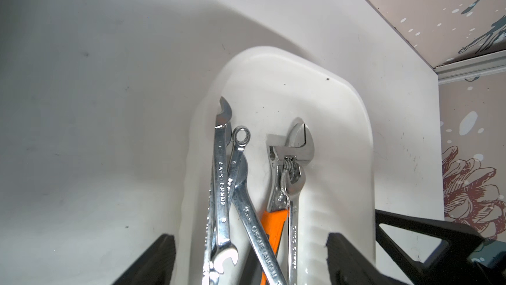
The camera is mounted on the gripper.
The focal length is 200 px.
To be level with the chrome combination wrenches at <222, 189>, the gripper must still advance 2.3 inches.
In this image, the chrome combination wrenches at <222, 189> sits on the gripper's left.
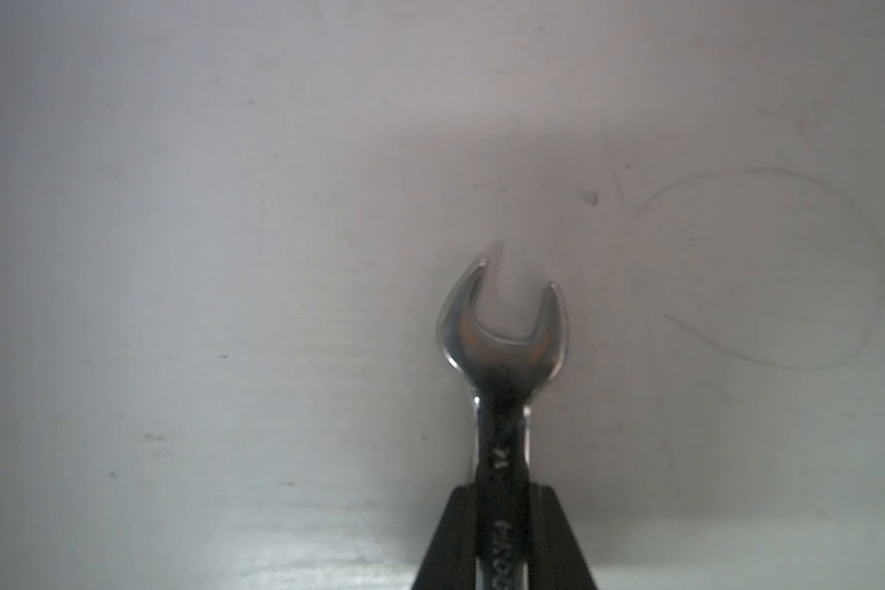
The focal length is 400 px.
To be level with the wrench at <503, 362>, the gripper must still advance 0.4 inches.
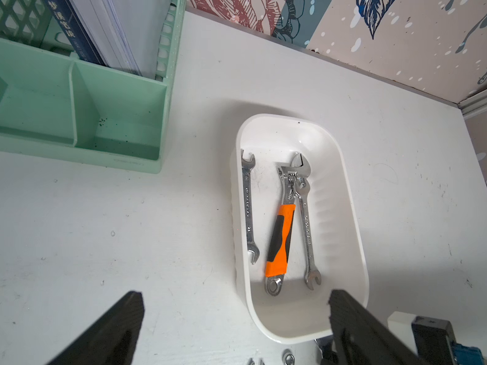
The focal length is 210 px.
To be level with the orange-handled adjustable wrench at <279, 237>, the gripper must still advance 6.6 inches.
